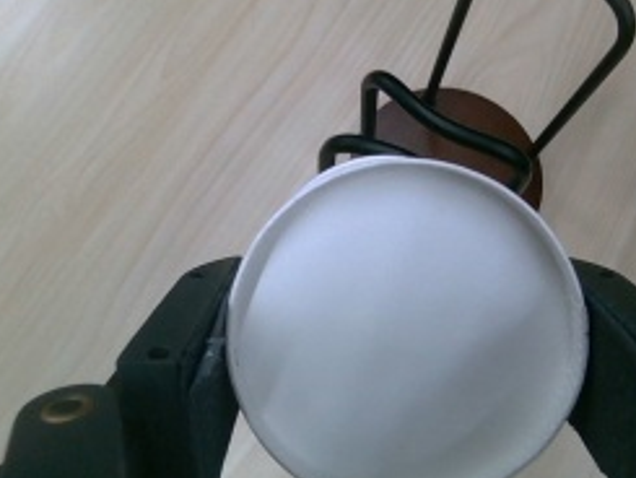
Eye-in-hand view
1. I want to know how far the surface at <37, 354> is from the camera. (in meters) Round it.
0.29
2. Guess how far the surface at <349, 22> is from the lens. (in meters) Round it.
0.35
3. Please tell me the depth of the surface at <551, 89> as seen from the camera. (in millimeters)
334
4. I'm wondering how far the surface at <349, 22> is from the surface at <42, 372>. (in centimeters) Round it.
26
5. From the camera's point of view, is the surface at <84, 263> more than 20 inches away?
Nope
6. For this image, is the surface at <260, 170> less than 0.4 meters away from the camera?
Yep
